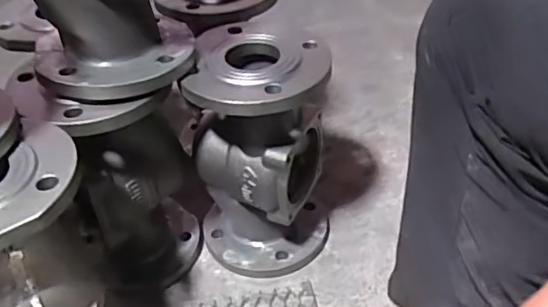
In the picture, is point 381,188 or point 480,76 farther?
point 381,188

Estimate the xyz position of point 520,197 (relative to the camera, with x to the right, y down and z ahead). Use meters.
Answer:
(0.177, 0.031, 0.396)

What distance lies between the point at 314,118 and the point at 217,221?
231mm

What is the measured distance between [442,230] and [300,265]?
32.8 cm

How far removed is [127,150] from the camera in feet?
2.095

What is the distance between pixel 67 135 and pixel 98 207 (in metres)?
0.131

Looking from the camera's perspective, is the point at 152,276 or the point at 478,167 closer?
the point at 478,167

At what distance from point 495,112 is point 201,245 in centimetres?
52.8

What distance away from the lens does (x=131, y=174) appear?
2.175ft

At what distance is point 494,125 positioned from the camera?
37.7 centimetres

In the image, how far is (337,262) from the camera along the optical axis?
0.777m

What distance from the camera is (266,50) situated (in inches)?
26.01

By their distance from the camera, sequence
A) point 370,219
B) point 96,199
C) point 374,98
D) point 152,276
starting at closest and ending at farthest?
point 96,199 < point 152,276 < point 370,219 < point 374,98

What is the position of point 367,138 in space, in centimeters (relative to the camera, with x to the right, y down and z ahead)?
(16.9, -2.7, 100.4)

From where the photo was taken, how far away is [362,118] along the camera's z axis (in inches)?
41.04

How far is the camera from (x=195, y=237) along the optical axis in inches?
31.38

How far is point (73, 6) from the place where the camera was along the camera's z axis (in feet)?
1.740

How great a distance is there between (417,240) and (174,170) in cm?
34.7

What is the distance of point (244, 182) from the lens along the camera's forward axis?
0.672 metres

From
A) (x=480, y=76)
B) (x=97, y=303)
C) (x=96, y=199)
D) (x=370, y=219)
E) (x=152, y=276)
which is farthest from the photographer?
(x=370, y=219)

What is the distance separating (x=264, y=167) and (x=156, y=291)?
240 mm

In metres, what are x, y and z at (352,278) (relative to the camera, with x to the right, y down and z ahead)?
(0.108, 0.171, 0.759)

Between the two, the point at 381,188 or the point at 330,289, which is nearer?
the point at 330,289
